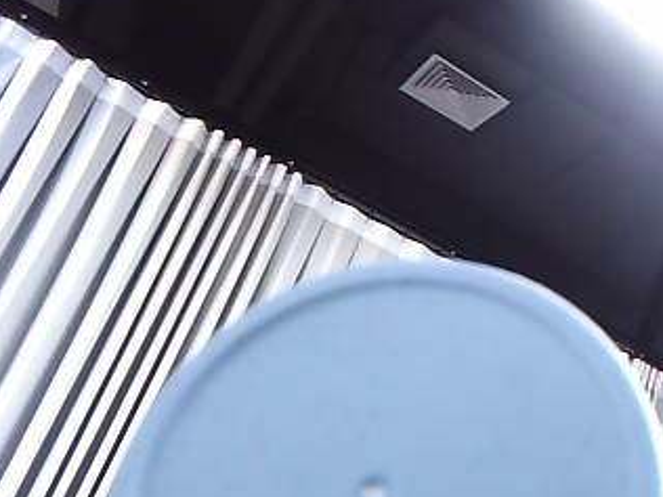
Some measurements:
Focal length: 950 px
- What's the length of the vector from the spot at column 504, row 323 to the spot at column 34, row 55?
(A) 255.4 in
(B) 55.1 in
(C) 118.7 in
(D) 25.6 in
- (C)
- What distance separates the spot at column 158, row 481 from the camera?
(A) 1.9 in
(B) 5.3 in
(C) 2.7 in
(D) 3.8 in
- (D)
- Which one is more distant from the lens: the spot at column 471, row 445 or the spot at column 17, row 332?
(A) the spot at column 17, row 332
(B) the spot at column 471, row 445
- (A)
